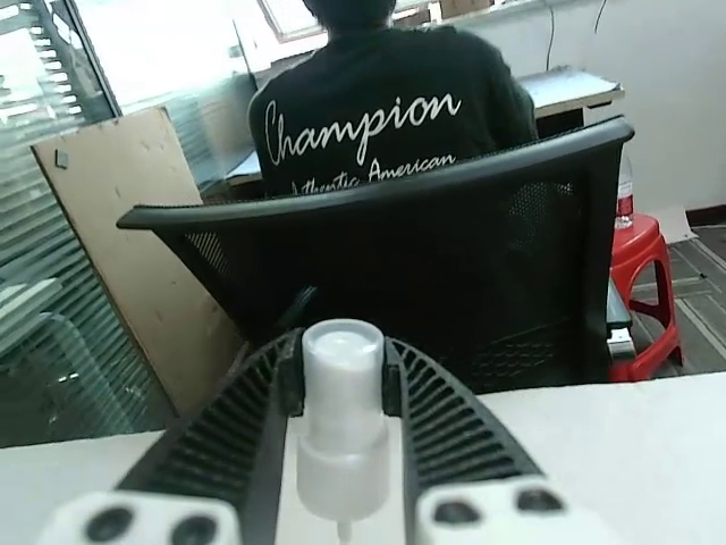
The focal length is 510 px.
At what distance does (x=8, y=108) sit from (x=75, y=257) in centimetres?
29.7

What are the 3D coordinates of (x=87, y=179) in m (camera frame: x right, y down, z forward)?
(-0.584, -0.190, 1.050)

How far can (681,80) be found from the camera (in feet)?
6.03

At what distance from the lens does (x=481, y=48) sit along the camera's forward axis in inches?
28.89

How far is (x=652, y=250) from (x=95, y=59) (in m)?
1.42

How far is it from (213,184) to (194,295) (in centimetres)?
43.8

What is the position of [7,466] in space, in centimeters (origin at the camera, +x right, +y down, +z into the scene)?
(-36.8, 19.4, 51.1)

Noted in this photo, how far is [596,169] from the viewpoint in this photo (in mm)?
418

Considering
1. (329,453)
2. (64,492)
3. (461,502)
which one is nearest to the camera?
(461,502)

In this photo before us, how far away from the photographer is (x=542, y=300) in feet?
1.85

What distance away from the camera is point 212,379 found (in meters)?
1.33

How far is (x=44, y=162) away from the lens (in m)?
0.95

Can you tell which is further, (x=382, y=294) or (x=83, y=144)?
(x=83, y=144)

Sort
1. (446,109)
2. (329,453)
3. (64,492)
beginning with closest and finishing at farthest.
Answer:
(329,453)
(64,492)
(446,109)

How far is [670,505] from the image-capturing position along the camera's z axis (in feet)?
0.99

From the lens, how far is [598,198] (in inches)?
17.54

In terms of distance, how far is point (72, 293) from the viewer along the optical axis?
1023 mm

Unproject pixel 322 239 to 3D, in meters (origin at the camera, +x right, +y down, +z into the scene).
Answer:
(-0.051, -0.034, 0.514)

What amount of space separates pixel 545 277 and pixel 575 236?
0.06m

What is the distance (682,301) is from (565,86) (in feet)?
2.65

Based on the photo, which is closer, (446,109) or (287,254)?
(287,254)

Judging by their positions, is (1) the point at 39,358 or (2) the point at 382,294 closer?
(2) the point at 382,294

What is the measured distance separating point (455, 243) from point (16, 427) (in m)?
0.88
